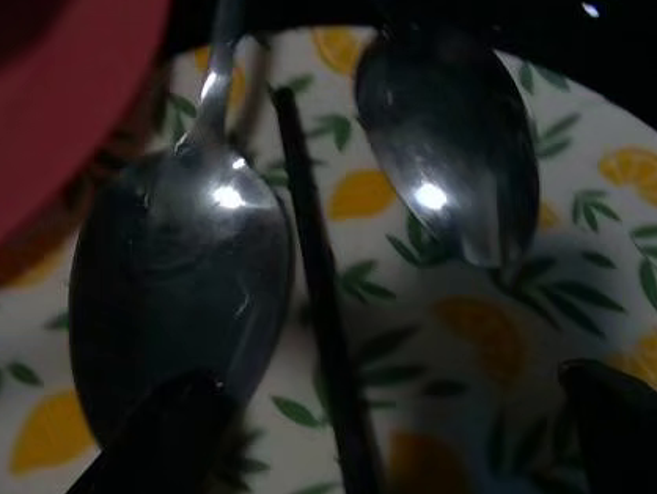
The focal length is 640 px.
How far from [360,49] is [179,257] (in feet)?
0.24

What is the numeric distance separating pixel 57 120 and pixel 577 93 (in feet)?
0.42

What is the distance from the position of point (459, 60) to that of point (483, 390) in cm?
8.1

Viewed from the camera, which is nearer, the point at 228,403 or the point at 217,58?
the point at 228,403

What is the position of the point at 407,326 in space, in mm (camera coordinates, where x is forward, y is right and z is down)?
(135, 17, 17)

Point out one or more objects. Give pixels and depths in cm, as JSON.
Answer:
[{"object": "large spoon", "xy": [181, 279], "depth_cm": 13.0}, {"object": "dark chopstick", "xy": [348, 411], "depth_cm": 12.5}]

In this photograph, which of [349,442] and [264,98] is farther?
[264,98]

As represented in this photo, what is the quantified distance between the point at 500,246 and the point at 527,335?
0.83 inches

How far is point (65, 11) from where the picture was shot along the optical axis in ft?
0.53

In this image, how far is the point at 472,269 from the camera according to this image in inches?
5.66

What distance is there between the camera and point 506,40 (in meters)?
0.20

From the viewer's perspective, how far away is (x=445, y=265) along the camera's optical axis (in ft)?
0.47

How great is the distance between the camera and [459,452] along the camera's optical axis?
4.86 inches

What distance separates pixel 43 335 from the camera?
125 mm

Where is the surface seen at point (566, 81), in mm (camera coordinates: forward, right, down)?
(169, 64, -44)

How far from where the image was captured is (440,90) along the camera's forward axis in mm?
154

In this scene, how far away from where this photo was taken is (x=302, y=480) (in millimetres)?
119
